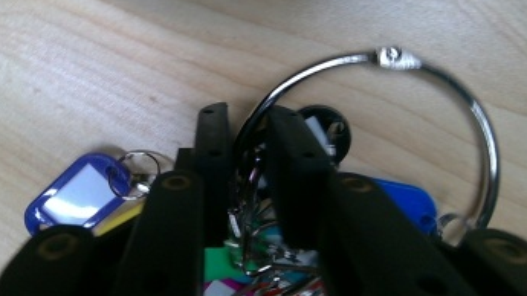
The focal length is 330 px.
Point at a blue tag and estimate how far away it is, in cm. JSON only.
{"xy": [77, 200], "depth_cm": 11.6}
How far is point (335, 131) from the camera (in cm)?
10.7
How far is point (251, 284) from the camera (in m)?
0.093
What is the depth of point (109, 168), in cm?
11.1
